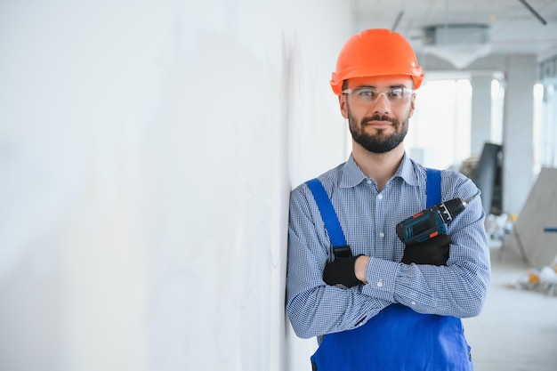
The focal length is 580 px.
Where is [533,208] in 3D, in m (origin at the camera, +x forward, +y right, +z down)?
(8.00, 3.49, 0.32)

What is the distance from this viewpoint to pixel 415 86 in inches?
75.6

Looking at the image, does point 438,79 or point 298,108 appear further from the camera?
point 438,79

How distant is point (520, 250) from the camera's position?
25.9 feet

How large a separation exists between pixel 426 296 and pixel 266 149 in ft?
1.98

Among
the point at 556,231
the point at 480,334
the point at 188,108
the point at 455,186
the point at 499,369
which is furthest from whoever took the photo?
the point at 556,231

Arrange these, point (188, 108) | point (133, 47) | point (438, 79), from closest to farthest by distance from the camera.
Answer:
1. point (133, 47)
2. point (188, 108)
3. point (438, 79)

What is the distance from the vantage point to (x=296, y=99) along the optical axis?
1819 millimetres

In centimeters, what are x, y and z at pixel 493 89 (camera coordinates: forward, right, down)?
(1455, 535, -239)

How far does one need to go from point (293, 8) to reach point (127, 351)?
1282 mm

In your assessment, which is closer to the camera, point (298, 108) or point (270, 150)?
point (270, 150)

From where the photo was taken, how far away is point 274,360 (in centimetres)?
154

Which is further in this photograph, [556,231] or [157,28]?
[556,231]

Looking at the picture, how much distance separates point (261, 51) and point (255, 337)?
0.62 meters

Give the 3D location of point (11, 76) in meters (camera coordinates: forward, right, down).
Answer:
(0.39, -0.18, -0.07)

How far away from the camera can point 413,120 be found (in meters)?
15.0

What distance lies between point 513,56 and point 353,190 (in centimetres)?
1180

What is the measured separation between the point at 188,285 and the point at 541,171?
8.32 metres

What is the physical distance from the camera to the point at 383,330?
1.60 metres

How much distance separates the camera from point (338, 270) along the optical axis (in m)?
1.61

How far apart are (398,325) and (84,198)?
4.19 ft

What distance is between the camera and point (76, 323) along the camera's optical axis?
0.47 metres

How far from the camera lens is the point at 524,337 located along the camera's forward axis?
4863 mm
